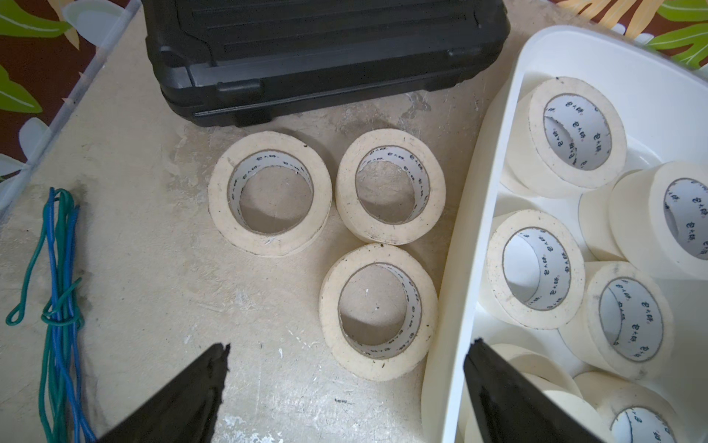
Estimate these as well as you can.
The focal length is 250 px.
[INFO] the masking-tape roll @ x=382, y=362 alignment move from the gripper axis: right 2.8 cm; down 12.1 cm
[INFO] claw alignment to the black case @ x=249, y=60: left 8.9 cm; up 10.5 cm
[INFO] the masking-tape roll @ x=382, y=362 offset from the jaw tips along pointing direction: 8.1 cm
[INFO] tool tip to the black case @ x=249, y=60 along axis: 18.8 cm
